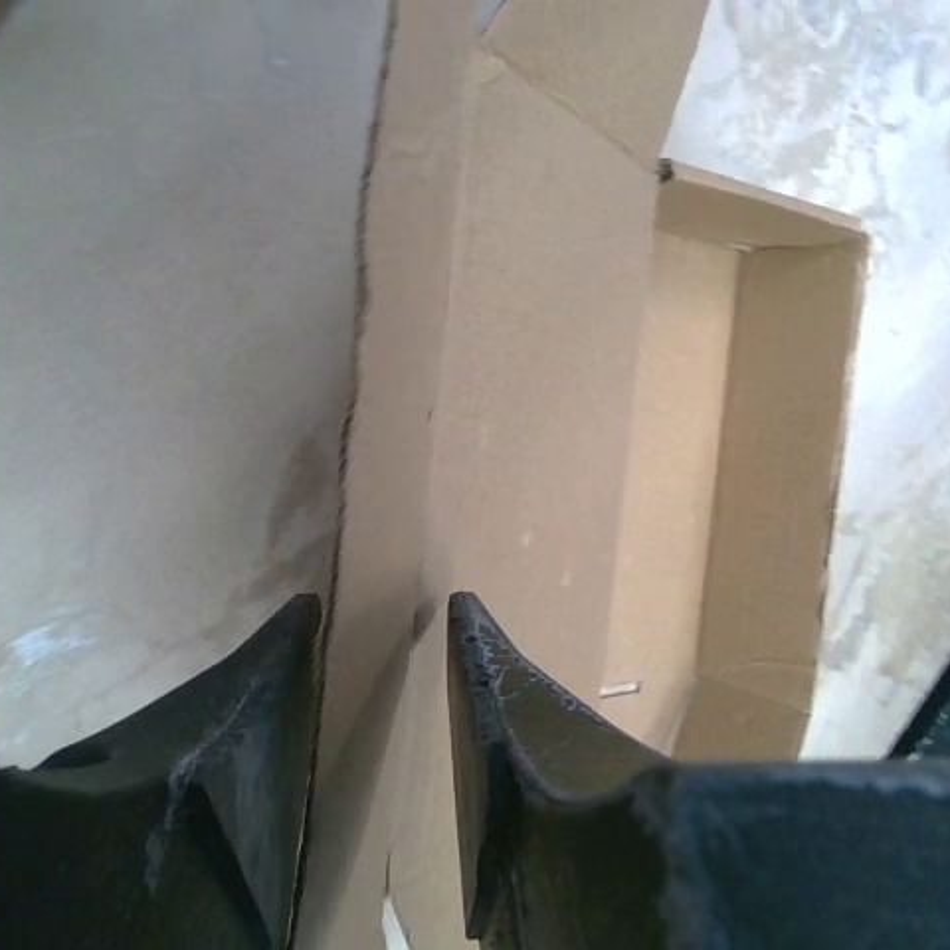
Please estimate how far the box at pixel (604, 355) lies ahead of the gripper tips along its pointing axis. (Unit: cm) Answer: Approximately 7.3 cm.
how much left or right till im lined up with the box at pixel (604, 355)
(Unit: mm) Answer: Maybe 53 mm to the right.
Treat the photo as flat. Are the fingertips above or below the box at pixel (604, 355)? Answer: In the photo, the fingertips are below the box at pixel (604, 355).
